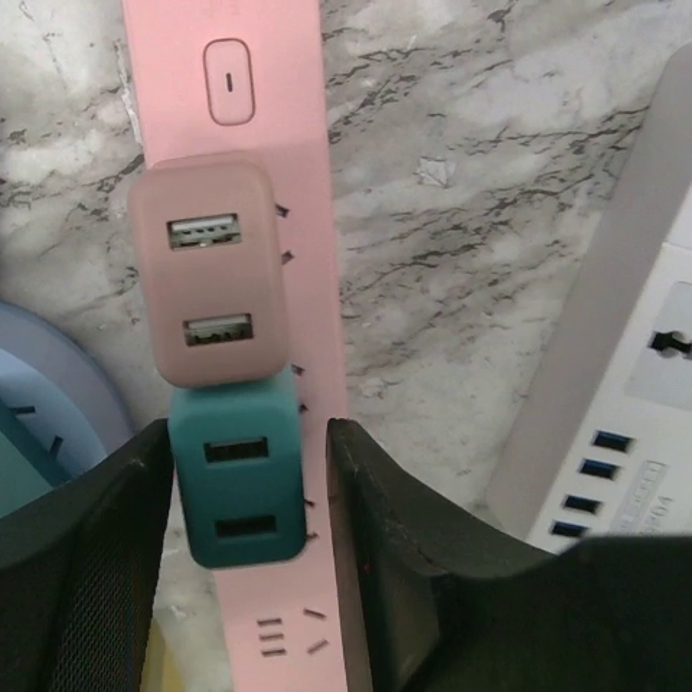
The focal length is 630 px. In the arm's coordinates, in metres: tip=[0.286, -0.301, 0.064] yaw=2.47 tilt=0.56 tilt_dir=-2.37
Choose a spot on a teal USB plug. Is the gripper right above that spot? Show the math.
Teal USB plug: pixel (235, 421)
Going straight down, the gripper lands at: (250, 431)
Gap right in the image ≈ -0.004 m
Gap up in the image ≈ 0.013 m
Image right, in the arm's axes = (cos(yaw), sin(yaw)) = (cos(2.47), sin(2.47)) = (-0.783, 0.622)
Image up, in the arm's axes = (-sin(yaw), cos(yaw)) = (-0.622, -0.783)
Move = gap right × image right + gap up × image up = -0.004 × (-0.783, 0.622) + 0.013 × (-0.622, -0.783) = (-0.005, -0.013) m
Target = tip + move = (0.286, -0.301) + (-0.005, -0.013) = (0.281, -0.314) m
Length of the move = √((-0.005)² + (-0.013)²) = 0.014 m
Lined up (within 0.02 m)? 0.014 < 0.02, so yes
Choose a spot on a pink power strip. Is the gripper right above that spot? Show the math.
Pink power strip: pixel (227, 54)
Going straight down, the gripper lands at: (250, 431)
Gap right in the image ≈ -0.004 m
Gap up in the image ≈ 0.084 m
Image right, in the arm's axes = (cos(yaw), sin(yaw)) = (cos(2.47), sin(2.47)) = (-0.783, 0.622)
Image up, in the arm's axes = (-sin(yaw), cos(yaw)) = (-0.622, -0.783)
Move = gap right × image right + gap up × image up = -0.004 × (-0.783, 0.622) + 0.084 × (-0.622, -0.783) = (-0.049, -0.068) m
Target = tip + move = (0.286, -0.301) + (-0.049, -0.068) = (0.237, -0.369) m
Length of the move = √((-0.049)² + (-0.068)²) = 0.084 m
Lined up (within 0.02 m)? 0.084 ≥ 0.02, so no
